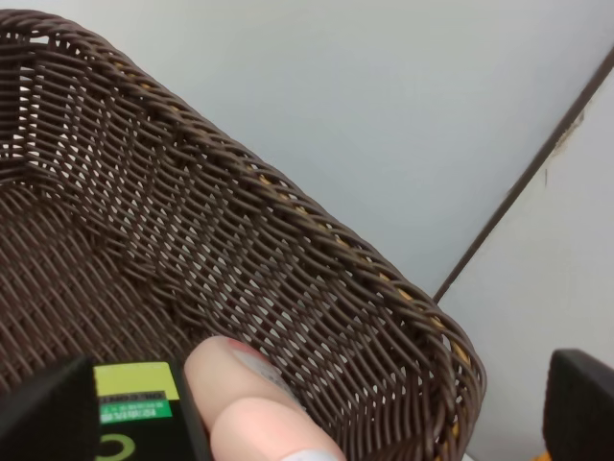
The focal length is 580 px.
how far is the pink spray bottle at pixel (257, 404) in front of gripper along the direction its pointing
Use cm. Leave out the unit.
6.0
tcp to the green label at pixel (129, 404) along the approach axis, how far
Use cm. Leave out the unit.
7.3
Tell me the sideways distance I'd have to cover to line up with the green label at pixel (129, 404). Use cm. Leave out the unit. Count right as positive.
-6.8
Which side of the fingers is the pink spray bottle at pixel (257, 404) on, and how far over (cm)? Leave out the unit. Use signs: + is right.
-2.1
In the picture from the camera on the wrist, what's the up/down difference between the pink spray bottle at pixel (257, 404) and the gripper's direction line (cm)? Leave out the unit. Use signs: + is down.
+5.4
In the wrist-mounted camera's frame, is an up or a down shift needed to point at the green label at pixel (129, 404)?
down
